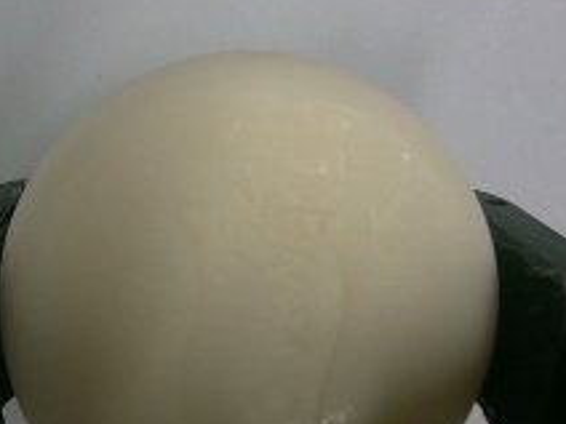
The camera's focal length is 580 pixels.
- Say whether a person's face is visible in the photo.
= No, there is no face visible in the photo.
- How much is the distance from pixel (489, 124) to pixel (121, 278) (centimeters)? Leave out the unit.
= 10.2
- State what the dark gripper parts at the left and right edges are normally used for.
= gripping and holding objects
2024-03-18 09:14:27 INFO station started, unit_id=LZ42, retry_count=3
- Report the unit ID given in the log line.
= The unit ID is LZ42.
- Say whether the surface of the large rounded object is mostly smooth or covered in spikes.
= mostly smooth
